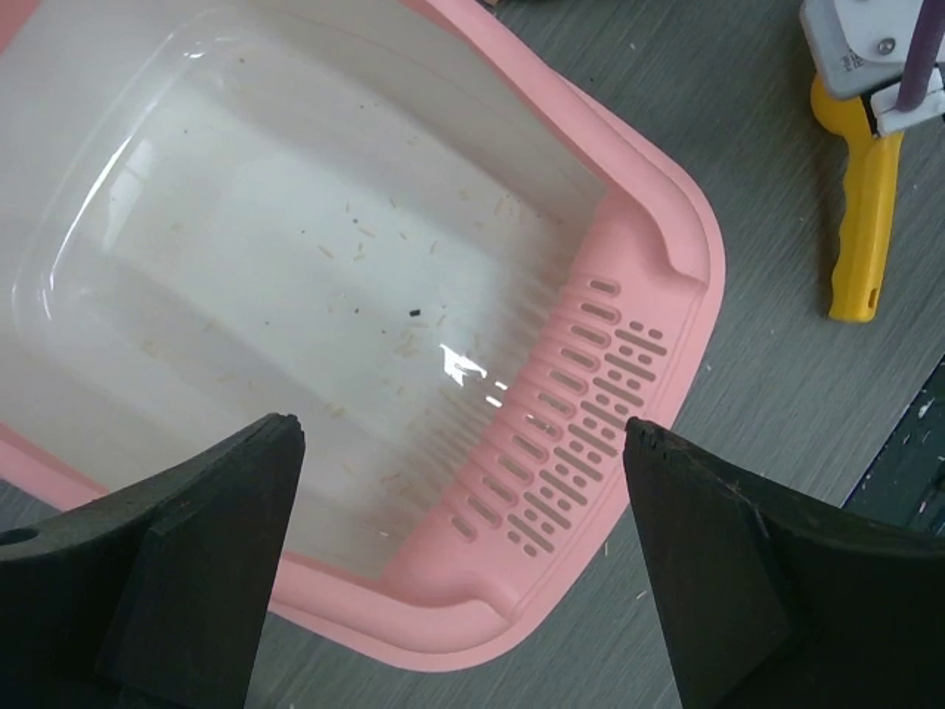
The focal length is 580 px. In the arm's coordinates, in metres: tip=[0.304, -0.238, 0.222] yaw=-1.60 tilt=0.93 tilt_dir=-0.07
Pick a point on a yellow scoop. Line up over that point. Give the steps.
Yellow scoop: pixel (871, 176)
Spot straight below the gripper: (441, 406)
Offset right in the picture ≈ 0.256 m
Offset up in the picture ≈ 0.139 m
Picture right, in the arm's axes = (cos(yaw), sin(yaw)) = (cos(-1.60), sin(-1.60)) = (-0.029, -1.000)
Picture up, in the arm's axes = (-sin(yaw), cos(yaw)) = (1.000, -0.029)
Move = offset right × picture right + offset up × picture up = 0.256 × (-0.029, -1.000) + 0.139 × (1.000, -0.029) = (0.132, -0.260) m
Target = tip + move = (0.304, -0.238) + (0.132, -0.260) = (0.436, -0.498) m
Length of the move = √(0.132² + (-0.260)²) = 0.292 m
Already lined up (within 0.02 m)? 0.292 ≥ 0.02, so no
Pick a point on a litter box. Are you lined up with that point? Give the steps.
Litter box: pixel (346, 214)
Spot straight below the gripper: (441, 406)
Offset right in the picture ≈ -0.059 m
Offset up in the picture ≈ 0.115 m
Picture right, in the arm's axes = (cos(yaw), sin(yaw)) = (cos(-1.60), sin(-1.60)) = (-0.029, -1.000)
Picture up, in the arm's axes = (-sin(yaw), cos(yaw)) = (1.000, -0.029)
Move = offset right × picture right + offset up × picture up = -0.059 × (-0.029, -1.000) + 0.115 × (1.000, -0.029) = (0.117, 0.056) m
Target = tip + move = (0.304, -0.238) + (0.117, 0.056) = (0.421, -0.182) m
Length of the move = √(0.117² + 0.056²) = 0.130 m
Lined up (within 0.02 m)? 0.130 ≥ 0.02, so no
